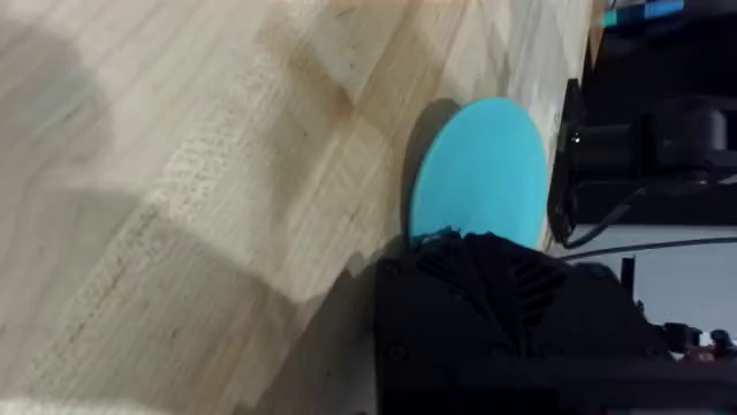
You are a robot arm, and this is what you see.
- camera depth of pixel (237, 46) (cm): 12
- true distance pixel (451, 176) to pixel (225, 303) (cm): 12
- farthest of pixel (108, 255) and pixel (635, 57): pixel (635, 57)
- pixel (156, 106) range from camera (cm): 10
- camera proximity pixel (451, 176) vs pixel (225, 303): pixel (225, 303)
